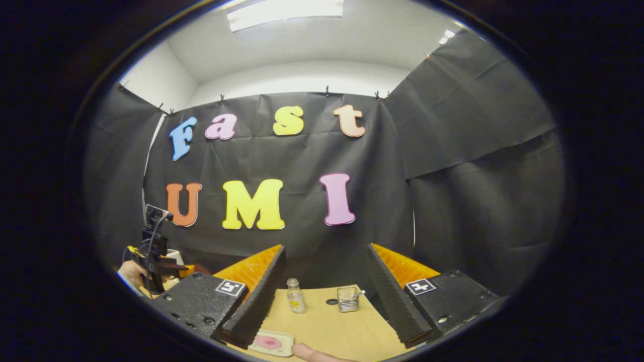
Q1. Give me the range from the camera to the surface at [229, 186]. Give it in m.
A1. 0.811 meters

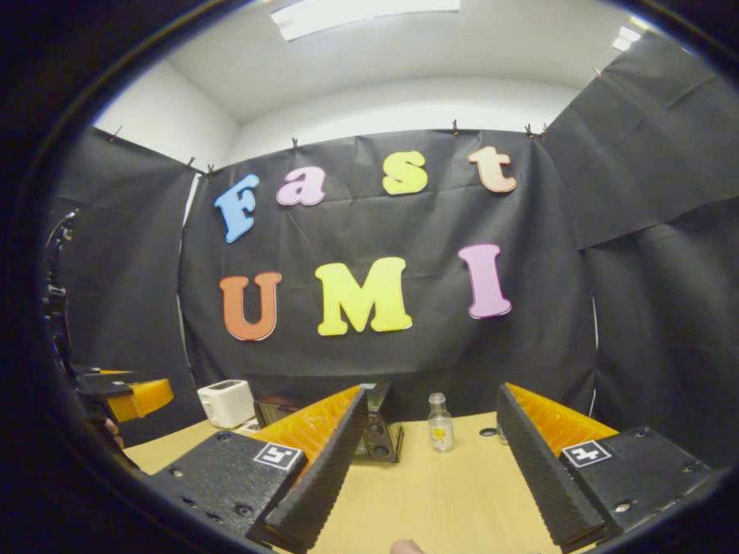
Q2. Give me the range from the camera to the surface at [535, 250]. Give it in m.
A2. 0.878 meters

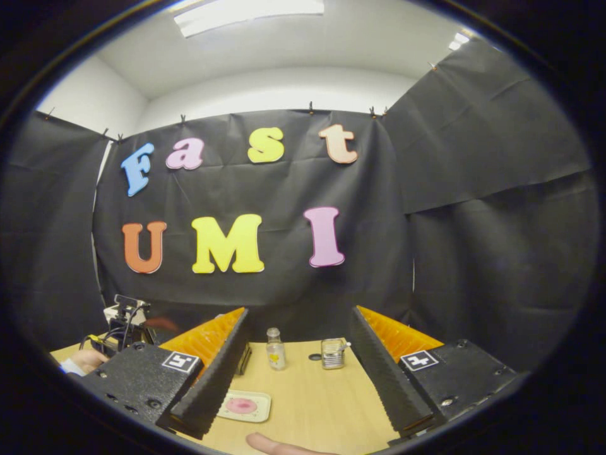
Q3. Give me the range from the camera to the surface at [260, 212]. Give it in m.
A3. 0.936 meters

